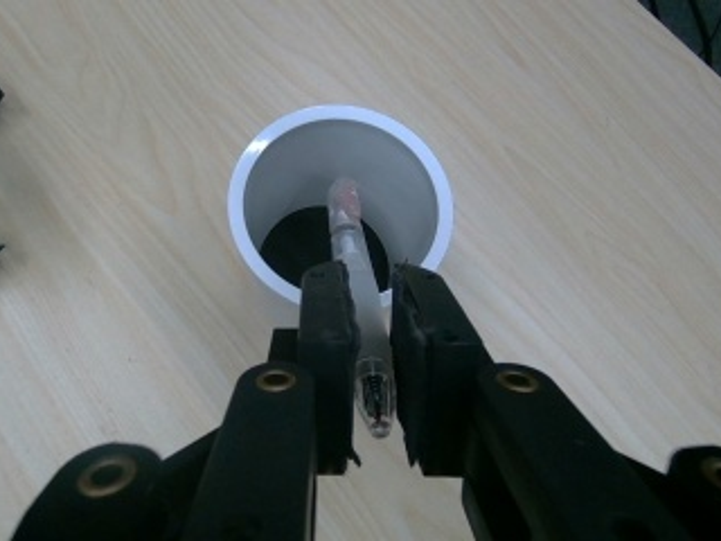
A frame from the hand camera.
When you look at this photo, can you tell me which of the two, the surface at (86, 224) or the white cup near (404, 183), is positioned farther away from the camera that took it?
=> The surface at (86, 224) is further away.
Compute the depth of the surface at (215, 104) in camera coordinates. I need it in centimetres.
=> 29.5 cm, roughly.
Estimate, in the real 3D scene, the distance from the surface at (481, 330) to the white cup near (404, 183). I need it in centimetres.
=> Roughly 10.6 cm in a straight line.
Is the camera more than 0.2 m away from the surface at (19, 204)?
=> Yes
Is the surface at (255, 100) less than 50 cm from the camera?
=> Yes
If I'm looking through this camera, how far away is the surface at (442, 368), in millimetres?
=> The surface at (442, 368) sits about 76 mm away.
